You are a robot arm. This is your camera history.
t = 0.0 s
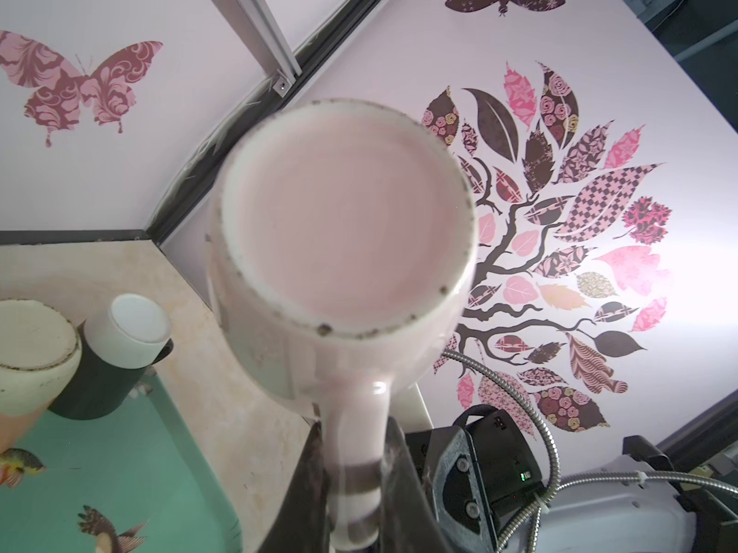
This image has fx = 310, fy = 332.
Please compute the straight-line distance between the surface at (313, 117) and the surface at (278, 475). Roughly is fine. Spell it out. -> fifty-five centimetres
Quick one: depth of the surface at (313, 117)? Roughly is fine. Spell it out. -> seven centimetres
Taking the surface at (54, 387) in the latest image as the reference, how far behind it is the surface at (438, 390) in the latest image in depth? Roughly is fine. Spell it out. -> forty-seven centimetres
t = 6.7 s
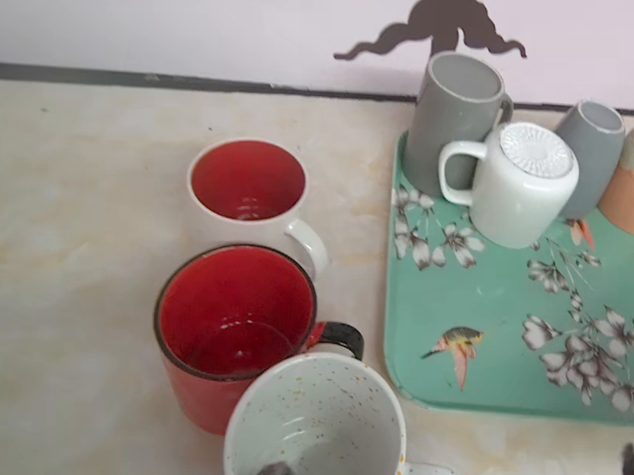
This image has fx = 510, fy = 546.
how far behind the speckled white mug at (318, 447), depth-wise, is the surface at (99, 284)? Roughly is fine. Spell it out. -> eight centimetres
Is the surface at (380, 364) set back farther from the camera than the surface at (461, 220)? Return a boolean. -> false
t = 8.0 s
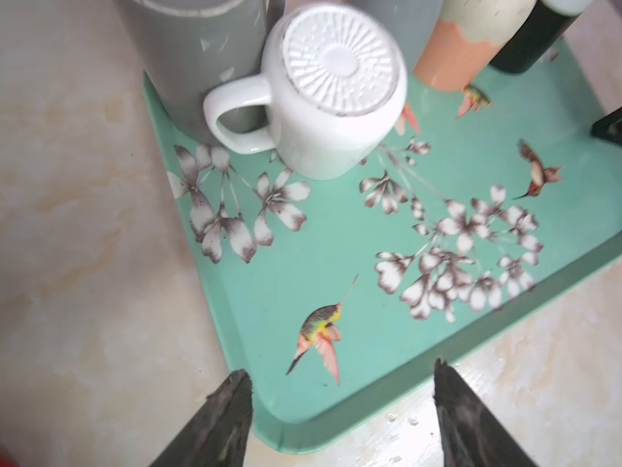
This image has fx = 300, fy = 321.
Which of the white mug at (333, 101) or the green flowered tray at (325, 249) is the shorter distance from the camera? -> the white mug
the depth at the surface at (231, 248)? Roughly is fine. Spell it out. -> twenty-three centimetres
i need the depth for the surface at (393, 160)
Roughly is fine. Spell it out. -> twenty-seven centimetres
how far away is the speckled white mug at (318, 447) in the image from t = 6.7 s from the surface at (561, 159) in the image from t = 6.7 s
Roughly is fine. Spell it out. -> twenty-nine centimetres
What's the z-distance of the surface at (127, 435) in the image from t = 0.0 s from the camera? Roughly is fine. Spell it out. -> thirty-four centimetres
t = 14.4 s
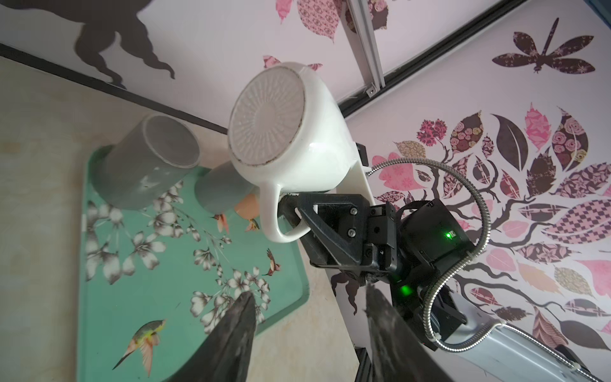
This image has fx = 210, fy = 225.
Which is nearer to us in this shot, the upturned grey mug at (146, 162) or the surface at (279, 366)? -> the upturned grey mug at (146, 162)
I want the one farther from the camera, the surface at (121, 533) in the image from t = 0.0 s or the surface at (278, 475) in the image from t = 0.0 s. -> the surface at (278, 475) in the image from t = 0.0 s
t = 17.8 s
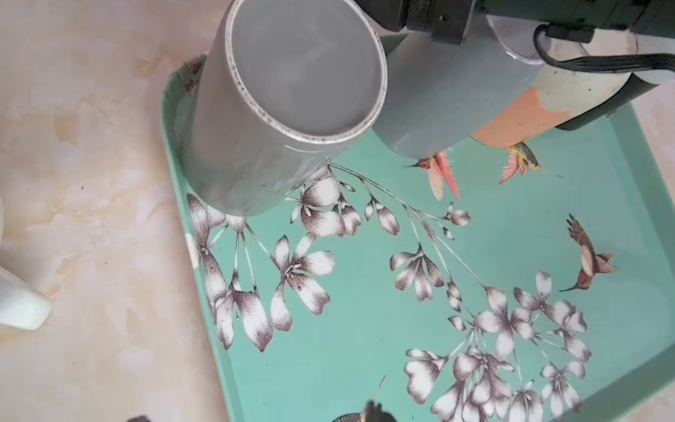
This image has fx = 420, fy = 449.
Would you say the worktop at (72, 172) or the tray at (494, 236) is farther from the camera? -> the tray
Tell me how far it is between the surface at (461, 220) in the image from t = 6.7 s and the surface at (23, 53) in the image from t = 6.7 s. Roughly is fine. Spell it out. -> forty-six centimetres
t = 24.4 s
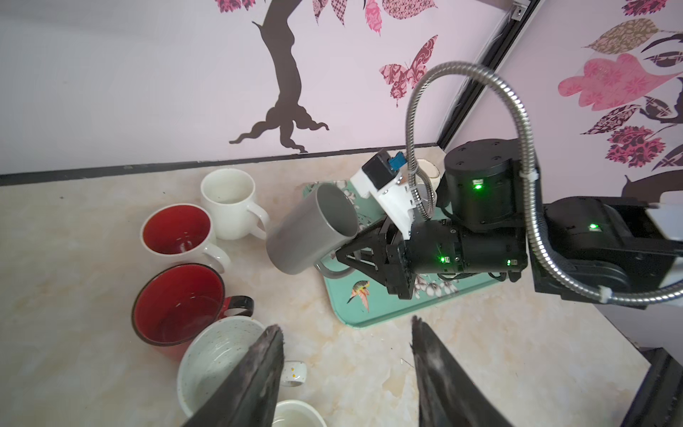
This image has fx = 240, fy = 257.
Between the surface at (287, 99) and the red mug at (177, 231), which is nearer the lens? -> the red mug at (177, 231)
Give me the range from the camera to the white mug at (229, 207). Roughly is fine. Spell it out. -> thirty-six centimetres
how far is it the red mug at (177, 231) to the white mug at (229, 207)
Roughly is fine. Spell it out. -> nine centimetres
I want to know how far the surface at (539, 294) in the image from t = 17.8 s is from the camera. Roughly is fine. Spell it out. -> thirty-seven centimetres
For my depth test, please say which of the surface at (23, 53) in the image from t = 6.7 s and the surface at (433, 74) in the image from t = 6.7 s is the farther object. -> the surface at (23, 53) in the image from t = 6.7 s
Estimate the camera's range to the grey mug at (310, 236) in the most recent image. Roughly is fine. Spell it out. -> twenty-nine centimetres
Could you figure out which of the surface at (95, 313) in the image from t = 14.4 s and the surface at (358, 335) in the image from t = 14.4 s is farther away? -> the surface at (358, 335) in the image from t = 14.4 s
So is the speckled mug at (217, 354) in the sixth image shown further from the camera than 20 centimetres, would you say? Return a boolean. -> true
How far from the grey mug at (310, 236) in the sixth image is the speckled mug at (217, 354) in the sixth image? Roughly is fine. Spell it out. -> eighteen centimetres
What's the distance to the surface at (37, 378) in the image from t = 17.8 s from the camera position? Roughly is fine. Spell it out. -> nineteen centimetres
